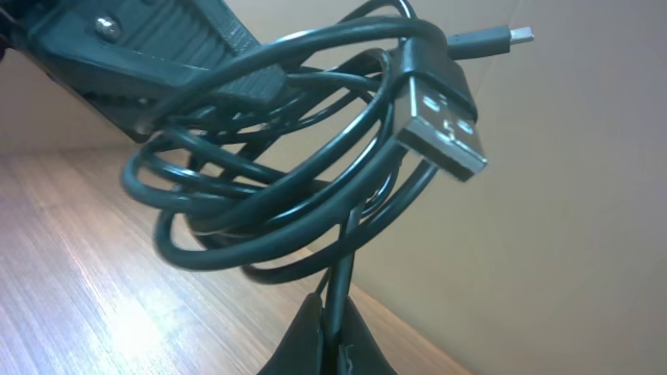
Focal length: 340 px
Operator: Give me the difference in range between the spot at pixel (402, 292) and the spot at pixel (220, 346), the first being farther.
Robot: 0.134 m
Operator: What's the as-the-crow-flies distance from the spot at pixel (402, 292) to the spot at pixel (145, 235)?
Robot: 0.504 m
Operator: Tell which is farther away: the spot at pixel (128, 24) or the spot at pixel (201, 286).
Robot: the spot at pixel (201, 286)
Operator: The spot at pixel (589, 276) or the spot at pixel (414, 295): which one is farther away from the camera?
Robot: the spot at pixel (414, 295)
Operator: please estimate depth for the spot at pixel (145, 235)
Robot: 0.653 m
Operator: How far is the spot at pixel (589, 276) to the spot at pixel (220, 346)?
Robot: 0.513 m
